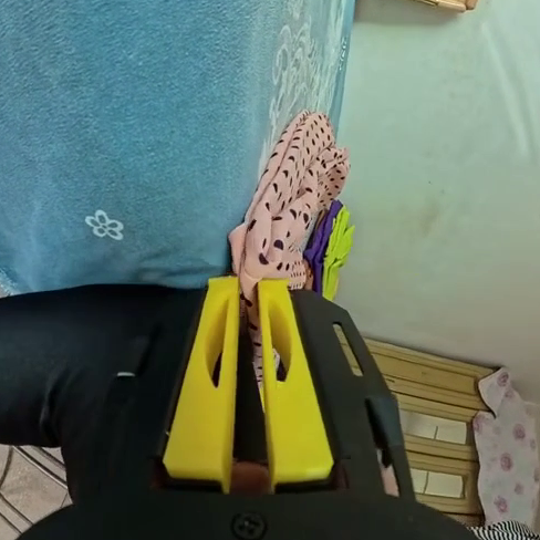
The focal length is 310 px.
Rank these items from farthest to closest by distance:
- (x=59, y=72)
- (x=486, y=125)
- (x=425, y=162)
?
(x=425, y=162)
(x=486, y=125)
(x=59, y=72)

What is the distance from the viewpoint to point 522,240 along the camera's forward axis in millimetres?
1232

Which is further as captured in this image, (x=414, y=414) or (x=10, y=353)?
(x=414, y=414)

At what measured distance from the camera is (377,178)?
1.278 m

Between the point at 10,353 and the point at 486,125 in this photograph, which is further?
the point at 486,125

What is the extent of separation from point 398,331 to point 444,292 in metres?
0.560

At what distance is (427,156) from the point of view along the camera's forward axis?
1.121m

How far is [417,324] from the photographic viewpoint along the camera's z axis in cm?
202.2

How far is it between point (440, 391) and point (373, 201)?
1583 millimetres

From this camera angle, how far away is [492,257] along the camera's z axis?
137.8 centimetres

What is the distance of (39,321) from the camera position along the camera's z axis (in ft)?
0.534

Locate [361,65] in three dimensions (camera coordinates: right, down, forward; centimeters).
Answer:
(32.4, -70.8, 92.9)

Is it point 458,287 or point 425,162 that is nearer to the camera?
point 425,162

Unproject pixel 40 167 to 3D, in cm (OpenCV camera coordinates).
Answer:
(-11.6, -5.5, 12.7)

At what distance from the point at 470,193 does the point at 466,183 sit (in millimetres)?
57

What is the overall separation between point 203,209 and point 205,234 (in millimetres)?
17

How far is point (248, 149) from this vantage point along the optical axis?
0.176 metres

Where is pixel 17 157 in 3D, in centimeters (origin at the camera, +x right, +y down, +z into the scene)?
(-13.2, -6.2, 12.5)

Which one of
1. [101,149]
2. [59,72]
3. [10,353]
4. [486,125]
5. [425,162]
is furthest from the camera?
[425,162]

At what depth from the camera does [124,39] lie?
0.268 feet

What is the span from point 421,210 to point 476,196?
10.40 inches

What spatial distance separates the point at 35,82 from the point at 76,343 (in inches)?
5.53

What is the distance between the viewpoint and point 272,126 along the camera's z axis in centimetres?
23.7
